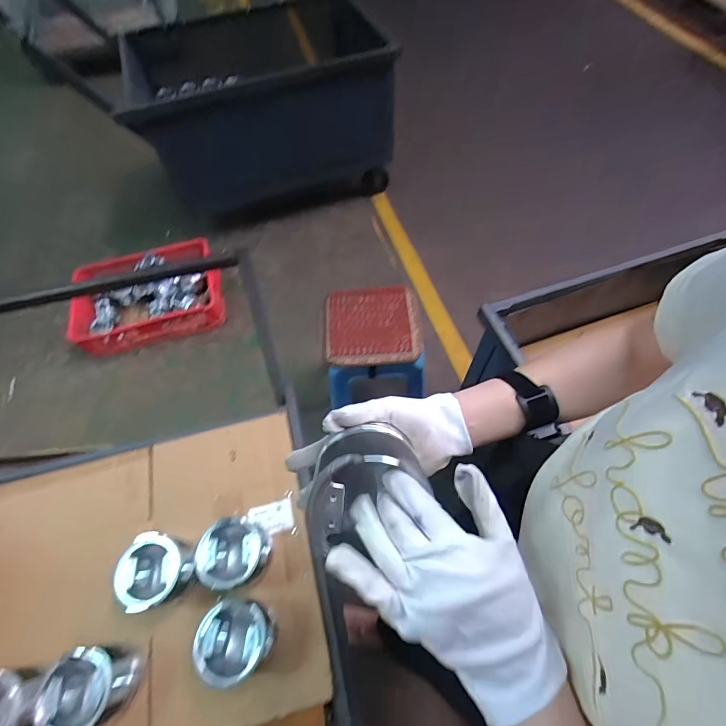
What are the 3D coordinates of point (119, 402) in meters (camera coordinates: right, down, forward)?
(-0.912, 0.149, 1.442)

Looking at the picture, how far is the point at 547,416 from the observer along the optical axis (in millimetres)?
389

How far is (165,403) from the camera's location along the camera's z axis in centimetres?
146.9

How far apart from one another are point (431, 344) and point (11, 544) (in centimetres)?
131.2

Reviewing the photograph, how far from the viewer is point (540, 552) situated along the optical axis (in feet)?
1.033

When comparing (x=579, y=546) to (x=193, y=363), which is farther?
(x=193, y=363)

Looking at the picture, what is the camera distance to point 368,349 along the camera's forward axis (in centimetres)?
113.9

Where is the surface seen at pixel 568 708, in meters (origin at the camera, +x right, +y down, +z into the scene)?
(0.133, 0.224, 0.250)

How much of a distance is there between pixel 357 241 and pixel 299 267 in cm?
33.7

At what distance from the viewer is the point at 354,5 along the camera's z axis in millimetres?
1486

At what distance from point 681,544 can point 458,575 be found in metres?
0.122

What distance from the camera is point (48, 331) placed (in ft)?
5.797

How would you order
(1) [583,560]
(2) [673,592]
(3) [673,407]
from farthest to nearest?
(1) [583,560], (3) [673,407], (2) [673,592]

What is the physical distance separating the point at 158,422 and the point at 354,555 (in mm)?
1397

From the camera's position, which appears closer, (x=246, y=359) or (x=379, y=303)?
(x=379, y=303)

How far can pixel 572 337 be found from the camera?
1.111 m

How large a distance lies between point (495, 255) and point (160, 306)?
57.31 inches

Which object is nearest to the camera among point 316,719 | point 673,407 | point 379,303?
point 673,407

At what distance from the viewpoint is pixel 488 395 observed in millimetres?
395

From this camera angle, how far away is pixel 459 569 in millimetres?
248

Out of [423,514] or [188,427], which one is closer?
[423,514]

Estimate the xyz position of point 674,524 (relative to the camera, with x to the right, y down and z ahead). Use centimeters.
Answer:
(16.8, 8.7, 20.8)

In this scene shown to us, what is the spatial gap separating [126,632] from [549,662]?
69.0 cm
